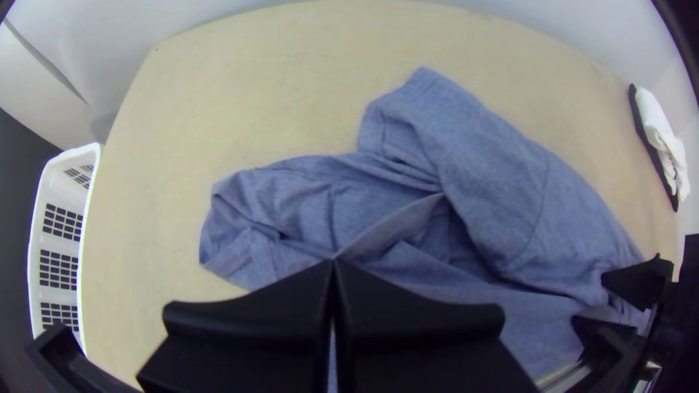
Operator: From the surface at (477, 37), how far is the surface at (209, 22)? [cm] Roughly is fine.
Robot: 43 cm
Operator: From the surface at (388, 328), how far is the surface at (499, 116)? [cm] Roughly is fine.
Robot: 27 cm
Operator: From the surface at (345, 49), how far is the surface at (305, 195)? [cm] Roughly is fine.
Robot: 19 cm
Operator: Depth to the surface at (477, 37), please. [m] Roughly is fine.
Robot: 0.25 m
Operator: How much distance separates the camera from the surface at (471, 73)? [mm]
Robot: 231 mm
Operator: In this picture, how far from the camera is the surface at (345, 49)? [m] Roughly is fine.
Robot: 0.26 m
